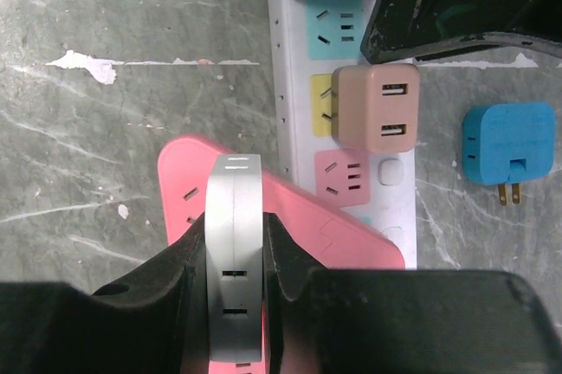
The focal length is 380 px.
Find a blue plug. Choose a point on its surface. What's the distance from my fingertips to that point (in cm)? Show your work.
Where the fingertips would meet: at (241, 221), depth ≈ 14.9 cm
Blue plug: at (507, 128), depth ≈ 25.7 cm
Ahead = object depth - fingertip depth = 25.7 - 14.9 = 10.8 cm
Right of the fingertips ≈ 17.9 cm
Down from the fingertips ≈ -5.0 cm
Straight-line distance = √(ahead² + right² + down²) = √(10.8² + 17.9² + (-5.0)²) = 21.5 cm
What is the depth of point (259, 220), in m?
0.106
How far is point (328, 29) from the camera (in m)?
0.204
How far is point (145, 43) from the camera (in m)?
0.212
